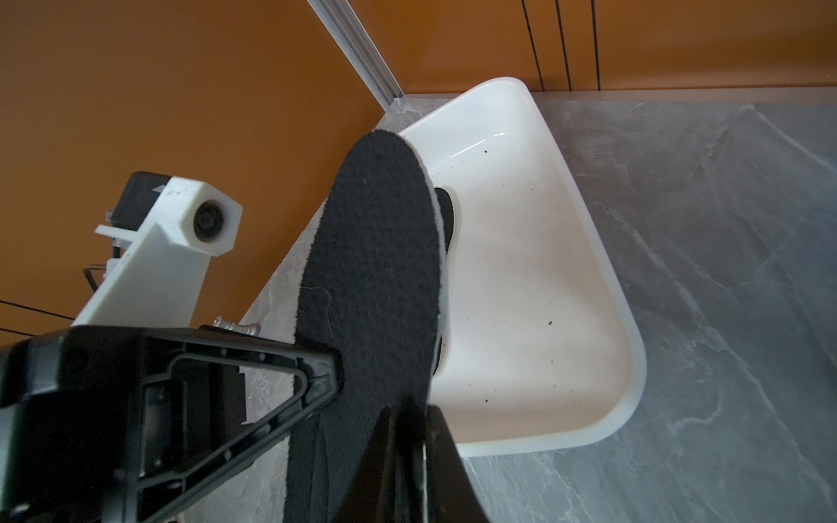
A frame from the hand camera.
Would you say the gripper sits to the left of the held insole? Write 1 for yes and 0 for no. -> 0
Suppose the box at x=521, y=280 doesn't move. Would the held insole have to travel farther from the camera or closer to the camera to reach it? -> Farther
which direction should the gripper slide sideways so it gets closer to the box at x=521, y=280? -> Right
